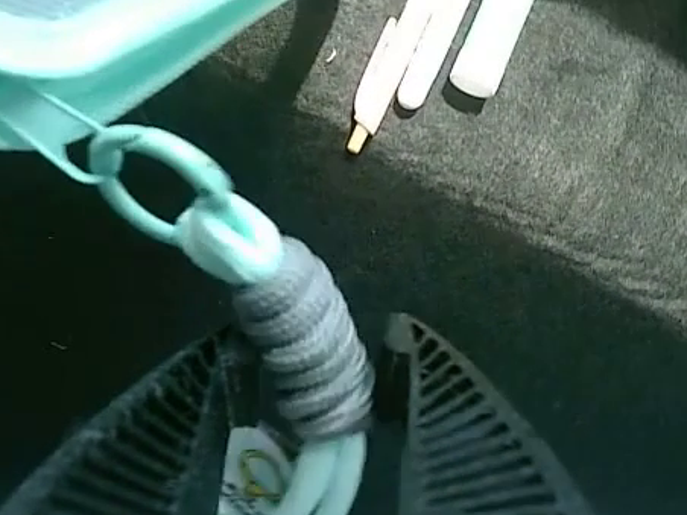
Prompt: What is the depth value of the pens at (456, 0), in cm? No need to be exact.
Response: 29 cm

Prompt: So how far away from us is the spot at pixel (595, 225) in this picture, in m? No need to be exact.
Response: 0.31 m

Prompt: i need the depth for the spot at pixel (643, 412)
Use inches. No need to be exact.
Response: 12 in

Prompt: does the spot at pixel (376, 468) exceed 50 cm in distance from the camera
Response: nope

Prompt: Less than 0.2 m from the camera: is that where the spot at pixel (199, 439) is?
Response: yep

